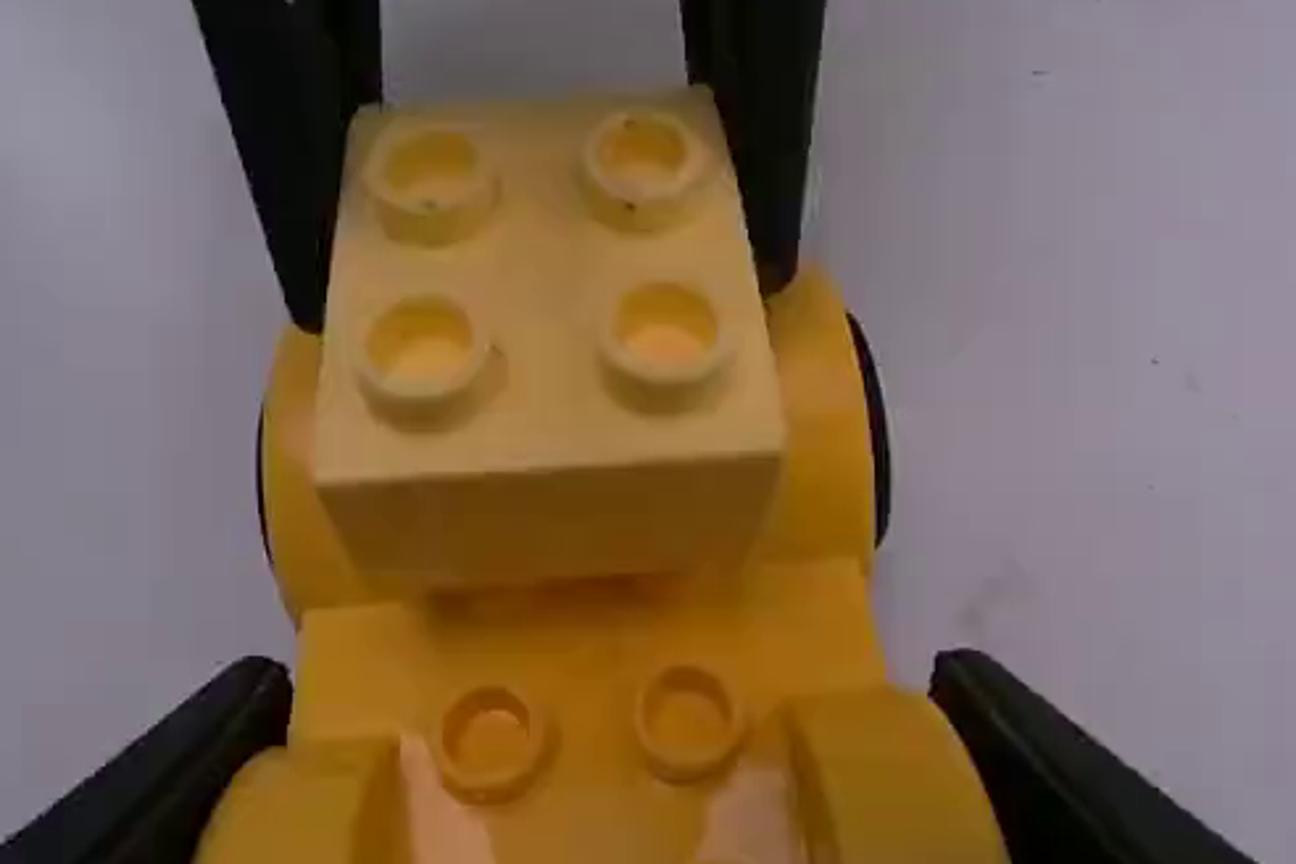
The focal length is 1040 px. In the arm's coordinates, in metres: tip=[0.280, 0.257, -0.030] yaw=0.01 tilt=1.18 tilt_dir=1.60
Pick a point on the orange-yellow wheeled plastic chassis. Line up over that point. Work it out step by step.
Orange-yellow wheeled plastic chassis: pixel (591, 625)
Going straight down, the gripper lands at: (622, 715)
Gap right in the picture ~ -0.003 m
Gap up in the picture ~ 0.004 m
Picture right, in the arm's axes = (cos(yaw), sin(yaw)) = (cos(0.01), sin(0.01)) = (1.000, 0.010)
Picture up, in the arm's axes = (-sin(yaw), cos(yaw)) = (-0.010, 1.000)
Move = gap right * picture right + gap up * picture up = -0.003 * (1.000, 0.010) + 0.004 * (-0.010, 1.000) = (-0.003, 0.004) m
Goal = tip + move = (0.280, 0.257) + (-0.003, 0.004) = (0.277, 0.261) m
Length of the move = sqrt((-0.003)**2 + 0.004**2) = 0.005 m
Already lined up (within 0.02 m)? 0.005 < 0.02, so yes
